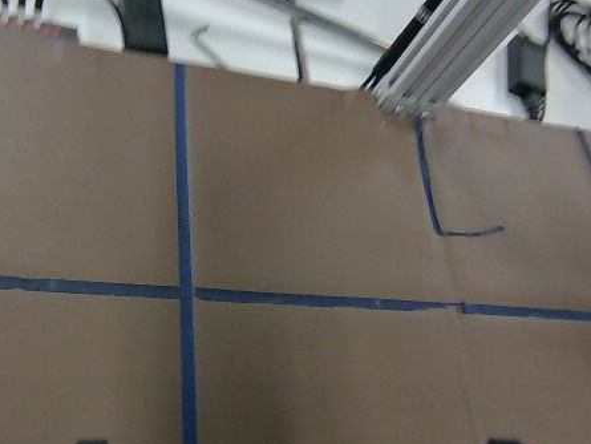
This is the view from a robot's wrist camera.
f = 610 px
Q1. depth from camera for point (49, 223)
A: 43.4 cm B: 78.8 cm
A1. A

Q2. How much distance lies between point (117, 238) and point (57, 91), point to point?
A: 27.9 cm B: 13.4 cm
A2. B

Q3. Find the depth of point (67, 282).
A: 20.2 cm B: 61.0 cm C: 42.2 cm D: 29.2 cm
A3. C

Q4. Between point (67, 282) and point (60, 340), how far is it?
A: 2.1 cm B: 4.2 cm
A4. B

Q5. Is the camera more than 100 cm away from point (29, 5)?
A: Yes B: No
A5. B

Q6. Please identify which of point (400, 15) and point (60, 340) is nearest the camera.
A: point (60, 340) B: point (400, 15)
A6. A

